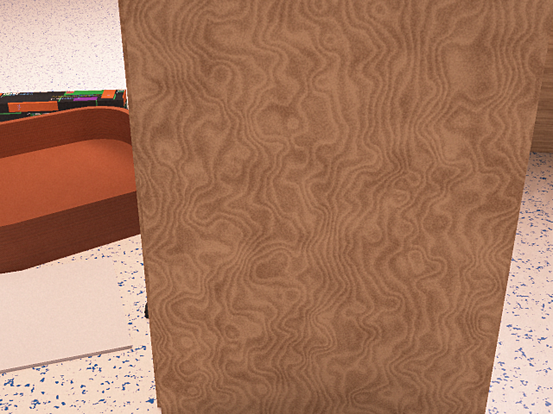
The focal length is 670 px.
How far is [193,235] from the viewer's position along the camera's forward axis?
29.0 cm

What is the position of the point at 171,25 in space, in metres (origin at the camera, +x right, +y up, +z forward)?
(-0.039, 0.068, 0.252)

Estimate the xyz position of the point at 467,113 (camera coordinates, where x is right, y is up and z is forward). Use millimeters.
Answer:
(73, 36, 257)

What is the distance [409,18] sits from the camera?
0.24m

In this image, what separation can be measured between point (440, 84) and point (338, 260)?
86 millimetres

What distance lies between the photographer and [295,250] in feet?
0.95

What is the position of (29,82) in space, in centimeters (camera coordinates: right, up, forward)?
(-33.4, 16.9, 91.3)

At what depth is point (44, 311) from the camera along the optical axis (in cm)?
41.3

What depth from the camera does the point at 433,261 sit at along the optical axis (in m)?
0.28

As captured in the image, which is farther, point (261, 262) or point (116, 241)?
point (116, 241)

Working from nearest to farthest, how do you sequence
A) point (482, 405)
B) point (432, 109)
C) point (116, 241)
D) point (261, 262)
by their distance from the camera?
point (432, 109) → point (261, 262) → point (482, 405) → point (116, 241)

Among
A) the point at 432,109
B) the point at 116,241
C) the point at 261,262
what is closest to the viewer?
the point at 432,109

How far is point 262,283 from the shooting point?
0.30m

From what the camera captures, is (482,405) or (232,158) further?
(482,405)

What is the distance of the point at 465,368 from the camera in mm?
307

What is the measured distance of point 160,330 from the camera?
0.31 metres

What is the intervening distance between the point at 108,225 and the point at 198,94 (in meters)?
0.25

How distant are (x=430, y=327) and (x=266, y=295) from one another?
0.07 m

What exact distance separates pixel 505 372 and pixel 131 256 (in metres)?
0.26

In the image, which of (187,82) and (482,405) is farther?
(482,405)

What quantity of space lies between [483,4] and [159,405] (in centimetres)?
23.9

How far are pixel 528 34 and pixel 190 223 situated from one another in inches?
5.97

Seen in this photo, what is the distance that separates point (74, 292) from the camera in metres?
0.43
